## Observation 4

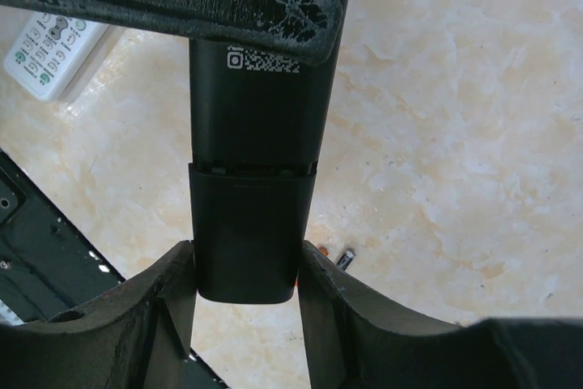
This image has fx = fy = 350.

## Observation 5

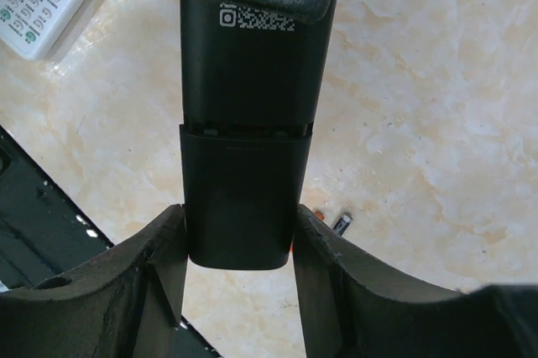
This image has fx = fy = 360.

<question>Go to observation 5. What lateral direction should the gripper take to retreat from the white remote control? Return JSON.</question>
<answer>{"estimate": "right"}</answer>
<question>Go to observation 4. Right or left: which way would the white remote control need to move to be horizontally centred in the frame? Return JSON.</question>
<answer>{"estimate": "right"}</answer>
